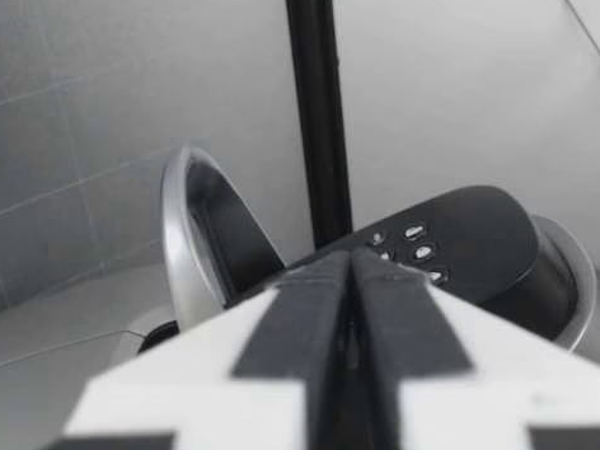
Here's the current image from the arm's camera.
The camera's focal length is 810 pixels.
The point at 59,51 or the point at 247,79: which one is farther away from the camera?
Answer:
It's the point at 247,79.
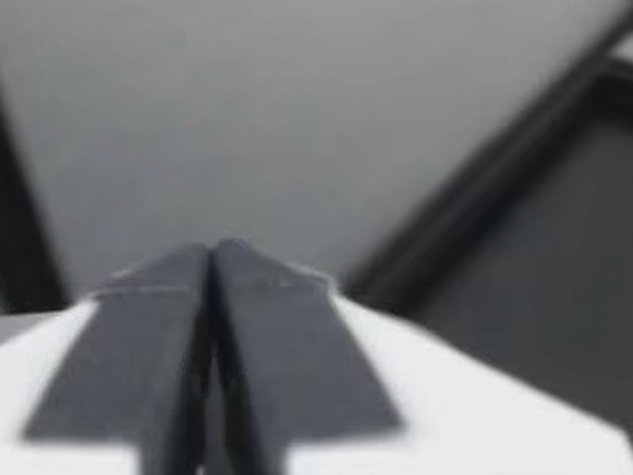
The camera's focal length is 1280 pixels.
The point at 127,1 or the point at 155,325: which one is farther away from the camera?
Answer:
It's the point at 127,1.
